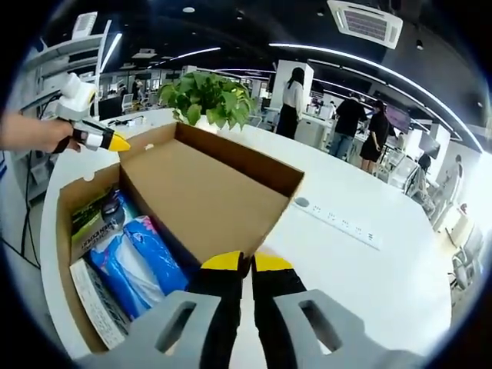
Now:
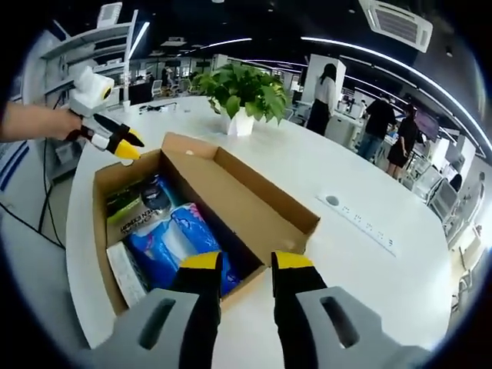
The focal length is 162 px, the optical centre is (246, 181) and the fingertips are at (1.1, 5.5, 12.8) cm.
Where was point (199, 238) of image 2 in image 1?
[152, 251]
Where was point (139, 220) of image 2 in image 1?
[97, 236]
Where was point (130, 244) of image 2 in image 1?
[90, 261]
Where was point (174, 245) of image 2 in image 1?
[126, 259]
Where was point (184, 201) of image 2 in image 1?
[138, 214]
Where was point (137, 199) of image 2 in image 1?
[97, 215]
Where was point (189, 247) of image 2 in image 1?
[141, 261]
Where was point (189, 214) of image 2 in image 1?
[142, 227]
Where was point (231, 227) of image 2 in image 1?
[180, 237]
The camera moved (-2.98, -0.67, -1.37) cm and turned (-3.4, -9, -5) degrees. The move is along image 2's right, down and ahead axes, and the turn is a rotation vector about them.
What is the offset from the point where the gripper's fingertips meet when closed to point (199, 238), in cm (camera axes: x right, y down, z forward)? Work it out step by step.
Match in image 1: (152, 251)
Lens distortion: too large to triangulate
Depth by eye ≈ 17.4 cm
Right of the camera ≈ -5.4 cm
Down from the camera ≈ 6.6 cm
From the fingertips = (right, down, depth) - fingertips = (-5.4, 6.6, 17.4) - (1.1, 5.5, 12.8) = (-6.5, 1.1, 4.6) cm
Is that point where the fingertips would close? no
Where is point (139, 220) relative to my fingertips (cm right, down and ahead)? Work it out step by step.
Match in image 1: (97, 236)
Lens distortion: too large to triangulate
Depth by eye ≈ 18.0 cm
Right of the camera ≈ -14.4 cm
Down from the camera ≈ 5.2 cm
From the fingertips = (right, down, depth) - fingertips = (-14.4, 5.2, 18.0) - (1.1, 5.5, 12.8) = (-15.5, -0.3, 5.2) cm
Is that point where the fingertips would close? no
